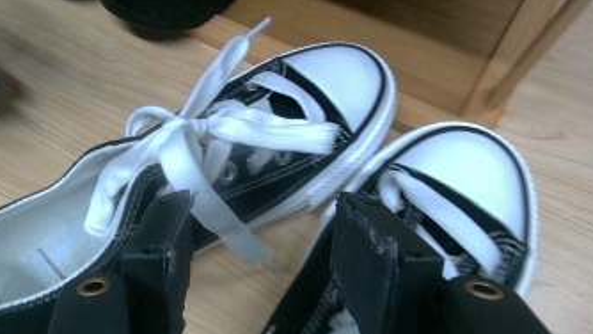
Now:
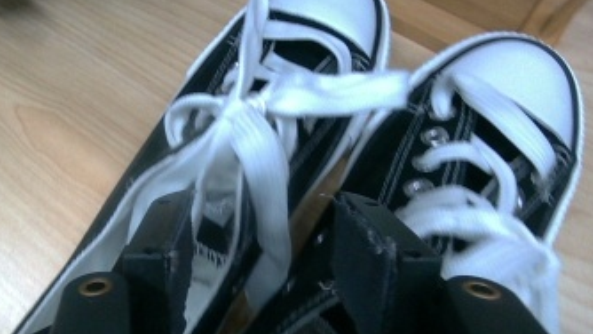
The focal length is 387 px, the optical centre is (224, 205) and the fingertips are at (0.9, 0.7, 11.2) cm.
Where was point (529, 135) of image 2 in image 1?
[471, 233]
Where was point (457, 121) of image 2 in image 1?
[404, 214]
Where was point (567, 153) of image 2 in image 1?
[517, 244]
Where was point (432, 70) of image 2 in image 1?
[386, 158]
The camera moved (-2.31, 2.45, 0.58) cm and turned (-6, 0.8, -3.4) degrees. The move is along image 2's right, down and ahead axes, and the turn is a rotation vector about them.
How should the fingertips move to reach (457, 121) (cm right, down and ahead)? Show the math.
Same point in image 1: (404, 214)
Lens distortion: small
Without the rotation = (404, 214) rotated by (6, -0.8, 3.4) degrees = (398, 184)
Disparity in y = 184 − 121 = 63 px
Pixels from centre = 184 − 205 = -21 px
Depth = (focal length × move down − pixels from centre × move ahead) ÷ disparity = (387 × 2.45 − (-21) × 0.58) ÷ 63 = (948.15 − (-12.18)) ÷ 63 = 960.33 ÷ 63 = 15.2 cm
Right of the camera = (x − centre x) × depth ÷ focal length = (457 − 224) × 15.2 ÷ 387 = 9.2 cm
Down from the camera = (y − centre y) × depth ÷ focal length = (121 − 205) × 15.2 ÷ 387 = -3.3 cm
From the fingertips = (right, down, depth) − fingertips = (9.2, -3.3, 15.2) − (0.9, 0.7, 11.2) = (8.3, -4.0, 4.0) cm
If I closed now, would that point be between the fingertips? no
